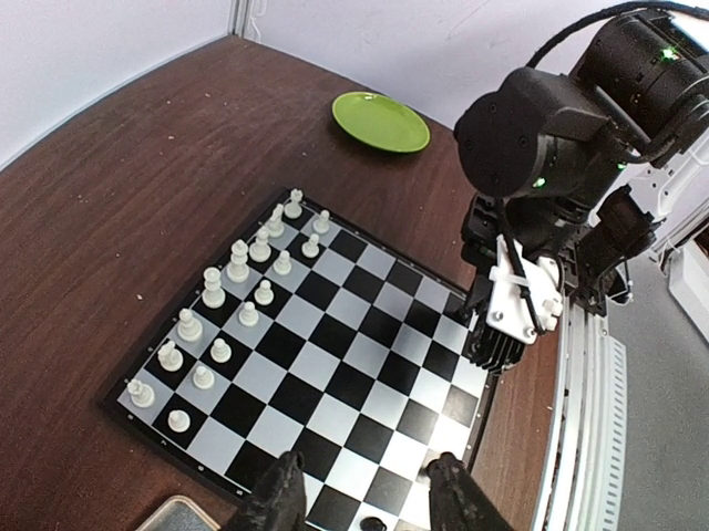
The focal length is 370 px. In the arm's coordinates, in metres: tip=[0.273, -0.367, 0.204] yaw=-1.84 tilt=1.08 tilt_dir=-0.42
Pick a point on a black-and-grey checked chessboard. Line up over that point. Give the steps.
Black-and-grey checked chessboard: at (350, 375)
Where the gripper would land: (296, 496)
Offset right in the picture ≈ 0.034 m
Offset up in the picture ≈ 0.098 m
Picture right, in the arm's axes = (cos(yaw), sin(yaw)) = (cos(-1.84), sin(-1.84)) = (-0.266, -0.964)
Picture up, in the arm's axes = (-sin(yaw), cos(yaw)) = (0.964, -0.266)
Move = offset right * picture right + offset up * picture up = 0.034 * (-0.266, -0.964) + 0.098 * (0.964, -0.266) = (0.085, -0.059) m
Target = tip + move = (0.273, -0.367) + (0.085, -0.059) = (0.358, -0.426) m
Length of the move = sqrt(0.085^2 + (-0.059)^2) = 0.103 m
Already lined up (within 0.02 m)? 0.103 >= 0.02, so no
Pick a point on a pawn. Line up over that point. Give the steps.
Pawn: at (308, 249)
Where the gripper would land: (296, 496)
Offset right in the picture ≈ -0.011 m (as if seen from straight overhead; perspective puts the point's pixel right of the landing spot)
Offset up in the picture ≈ 0.211 m
Picture right, in the arm's axes = (cos(yaw), sin(yaw)) = (cos(-1.84), sin(-1.84)) = (-0.266, -0.964)
Picture up, in the arm's axes = (-sin(yaw), cos(yaw)) = (0.964, -0.266)
Move = offset right * picture right + offset up * picture up = -0.011 * (-0.266, -0.964) + 0.211 * (0.964, -0.266) = (0.206, -0.046) m
Target = tip + move = (0.273, -0.367) + (0.206, -0.046) = (0.479, -0.413) m
Length of the move = sqrt(0.206^2 + (-0.046)^2) = 0.211 m
Already lined up (within 0.02 m)? 0.211 >= 0.02, so no
